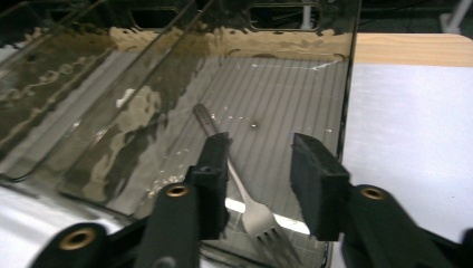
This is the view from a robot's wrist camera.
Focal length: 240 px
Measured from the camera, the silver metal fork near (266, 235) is 17.7 centimetres away.
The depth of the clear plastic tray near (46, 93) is 30.6 centimetres.
